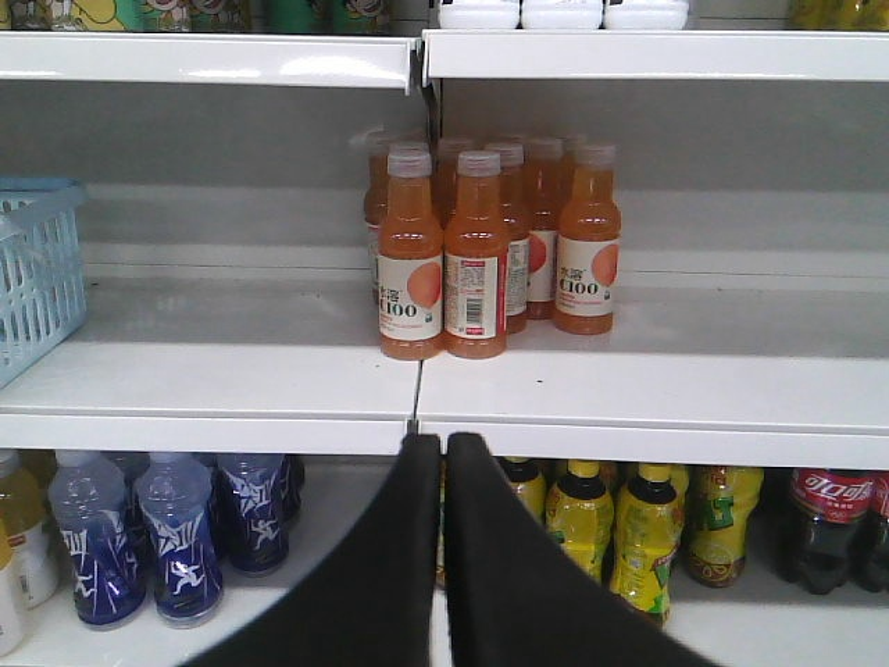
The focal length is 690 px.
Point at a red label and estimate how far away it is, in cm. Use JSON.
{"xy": [831, 496], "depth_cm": 73.4}
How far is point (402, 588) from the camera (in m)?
0.07
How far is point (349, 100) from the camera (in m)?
0.82
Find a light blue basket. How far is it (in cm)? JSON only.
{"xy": [42, 264], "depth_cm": 64.5}
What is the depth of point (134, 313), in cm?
77.7
